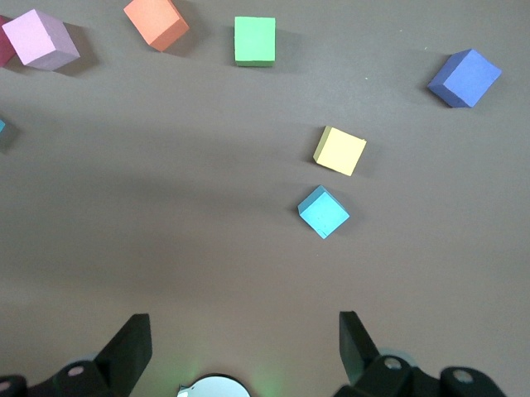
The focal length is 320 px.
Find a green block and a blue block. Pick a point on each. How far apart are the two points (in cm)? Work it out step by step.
Green block: pixel (254, 40), depth ≈ 47.1 cm
Blue block: pixel (466, 76), depth ≈ 46.8 cm
Offset in the image plane ≈ 31.7 cm
Depth offset = 47.1 − 46.8 = 0.3 cm
Straight-line distance = √(offset in the image plane² + depth offset²) = √(31.7² + 0.3²) = 31.7 cm
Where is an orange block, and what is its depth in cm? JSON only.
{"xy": [157, 18], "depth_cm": 47.0}
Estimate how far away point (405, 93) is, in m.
0.54
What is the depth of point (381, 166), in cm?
56.8
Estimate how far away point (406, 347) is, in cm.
66.1
